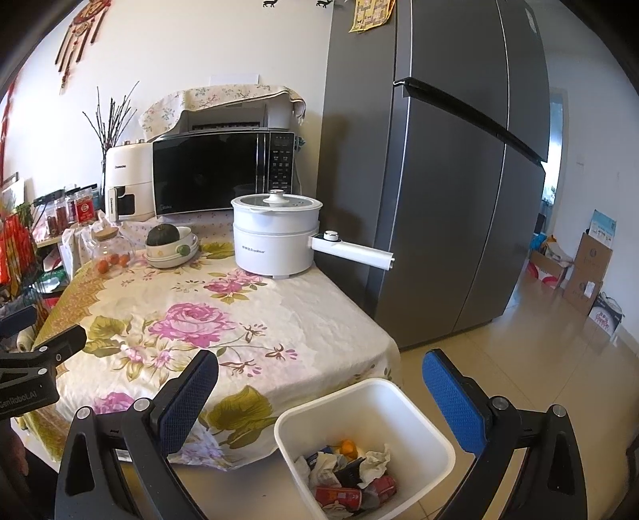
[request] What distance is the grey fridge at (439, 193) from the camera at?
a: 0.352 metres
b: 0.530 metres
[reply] b
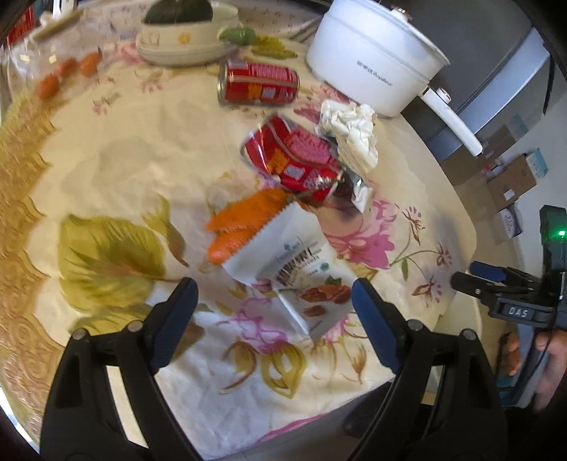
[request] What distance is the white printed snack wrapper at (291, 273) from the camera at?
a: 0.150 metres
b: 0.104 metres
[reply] a
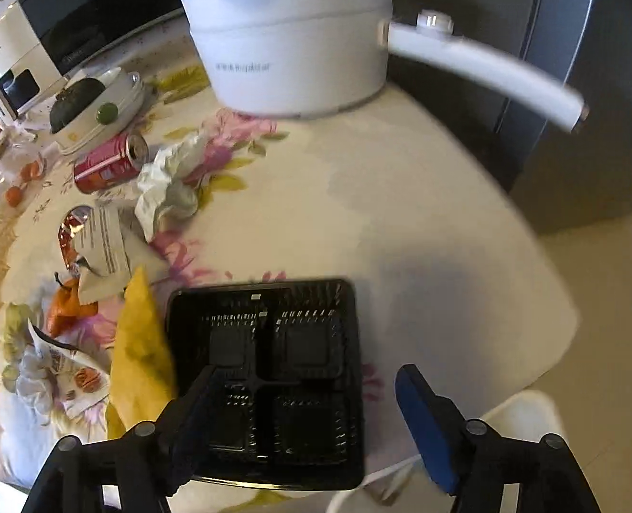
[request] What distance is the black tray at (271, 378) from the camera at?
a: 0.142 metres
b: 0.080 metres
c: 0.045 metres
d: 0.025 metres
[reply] a
